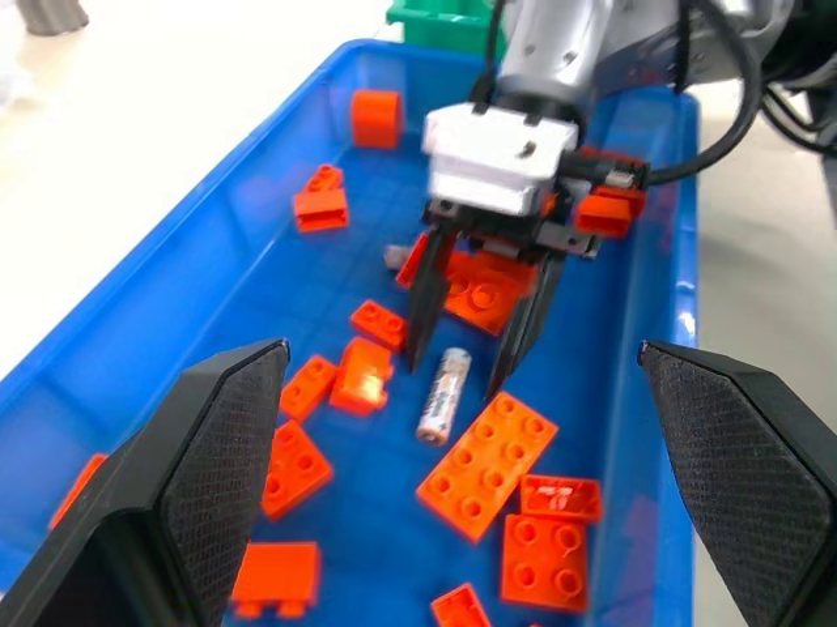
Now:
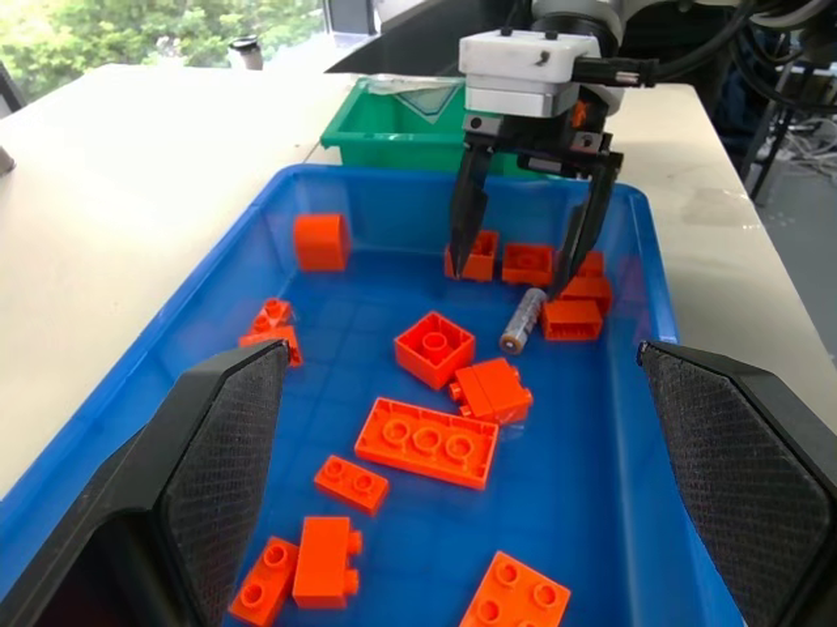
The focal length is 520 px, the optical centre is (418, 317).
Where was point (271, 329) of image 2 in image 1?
[323, 192]
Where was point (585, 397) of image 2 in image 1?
[602, 284]
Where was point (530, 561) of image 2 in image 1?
[527, 402]
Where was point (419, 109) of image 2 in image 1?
out of view
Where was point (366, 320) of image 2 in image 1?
[410, 195]
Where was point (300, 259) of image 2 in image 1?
[354, 133]
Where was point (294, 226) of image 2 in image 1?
[353, 101]
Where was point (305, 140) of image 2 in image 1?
[369, 22]
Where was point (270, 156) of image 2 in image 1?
[332, 35]
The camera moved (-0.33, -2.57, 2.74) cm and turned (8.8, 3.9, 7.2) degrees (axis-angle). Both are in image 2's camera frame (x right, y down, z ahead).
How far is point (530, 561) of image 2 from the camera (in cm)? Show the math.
Same point in image 1: (527, 402)
Lens distortion: small
Corrected for the turn = (527, 402) rotated by (-8.8, -3.9, -7.2) degrees = (509, 472)
Shift in y = 472 − 561 = -89 px
Pixels from centre = 472 − 317 = 155 px
Depth = (focal length × move down − pixels from centre × move ahead) ÷ shift = (520 × (-2.57) − 155 × 2.74) ÷ (-89) = (-1336.4 − 424.7) ÷ (-89) = -1761.1 ÷ (-89) = 19.8 cm
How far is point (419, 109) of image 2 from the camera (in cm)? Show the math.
Same point in image 1: out of view, so can't triangulate
Depth by eye ≈ 42.7 cm
